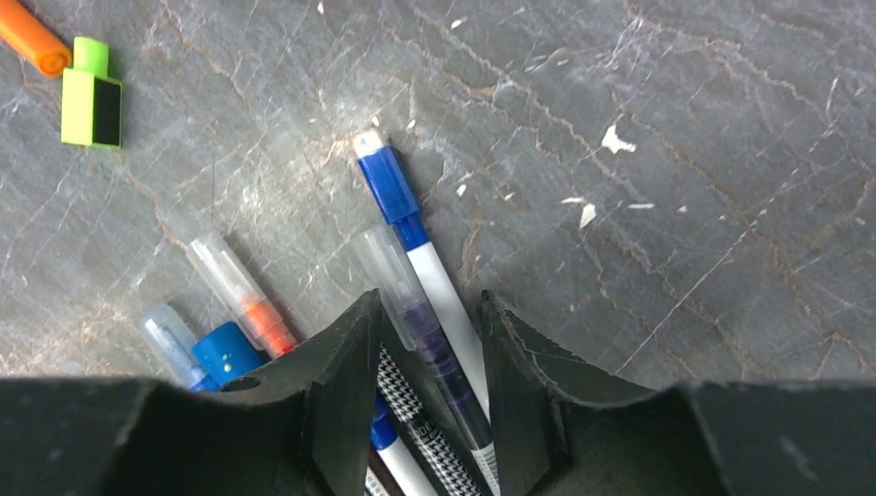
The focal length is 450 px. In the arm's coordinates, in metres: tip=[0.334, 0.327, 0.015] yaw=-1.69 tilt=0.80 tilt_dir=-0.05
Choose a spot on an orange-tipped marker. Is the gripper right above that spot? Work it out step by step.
Orange-tipped marker: at (26, 33)
Spot straight below the gripper: (431, 299)
Offset right in the image ~ -0.136 m
Offset up in the image ~ 0.090 m
Image right, in the arm's axes = (cos(yaw), sin(yaw)) = (cos(-1.69), sin(-1.69)) = (-0.119, -0.993)
Image up, in the arm's axes = (-sin(yaw), cos(yaw)) = (0.993, -0.119)
Move = offset right * image right + offset up * image up = -0.136 * (-0.119, -0.993) + 0.090 * (0.993, -0.119) = (0.106, 0.124) m
New position = tip + move = (0.334, 0.327) + (0.106, 0.124) = (0.440, 0.451) m
Length of the move = sqrt(0.106**2 + 0.124**2) = 0.163 m
Lined up (within 0.02 m)? 0.163 >= 0.02, so no
